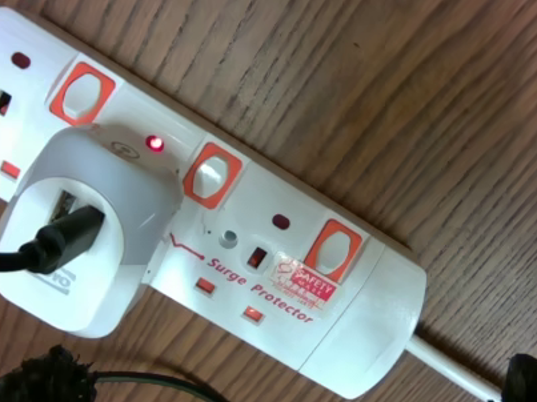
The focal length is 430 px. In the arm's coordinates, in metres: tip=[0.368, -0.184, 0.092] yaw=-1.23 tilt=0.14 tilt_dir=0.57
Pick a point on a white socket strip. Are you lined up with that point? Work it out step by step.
White socket strip: at (271, 262)
Going straight down, the gripper lands at: (303, 253)
Error right in the image: about -0.012 m
Error up in the image: about -0.004 m
Image right, in the arm's axes = (cos(yaw), sin(yaw)) = (cos(-1.23), sin(-1.23)) = (0.334, -0.942)
Image up, in the arm's axes = (-sin(yaw), cos(yaw)) = (0.942, 0.334)
Move = error right * image right + error up * image up = -0.012 * (0.334, -0.942) + (-0.004) * (0.942, 0.334) = (-0.008, 0.010) m
Target = tip + move = (0.368, -0.184) + (-0.008, 0.010) = (0.360, -0.174) m
Distance to move = sqrt((-0.008)^2 + 0.010^2) = 0.013 m
Lined up (within 0.02 m)? 0.013 < 0.02, so yes
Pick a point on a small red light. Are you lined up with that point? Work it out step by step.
Small red light: at (153, 140)
Going straight down, the gripper lands at: (303, 253)
Error right in the image: about -0.054 m
Error up in the image: about 0.042 m
Image right, in the arm's axes = (cos(yaw), sin(yaw)) = (cos(-1.23), sin(-1.23)) = (0.334, -0.942)
Image up, in the arm's axes = (-sin(yaw), cos(yaw)) = (0.942, 0.334)
Move = error right * image right + error up * image up = -0.054 * (0.334, -0.942) + 0.042 * (0.942, 0.334) = (0.022, 0.065) m
Target = tip + move = (0.368, -0.184) + (0.022, 0.065) = (0.390, -0.119) m
Distance to move = sqrt(0.022^2 + 0.065^2) = 0.069 m
Lined up (within 0.02 m)? 0.069 >= 0.02, so no
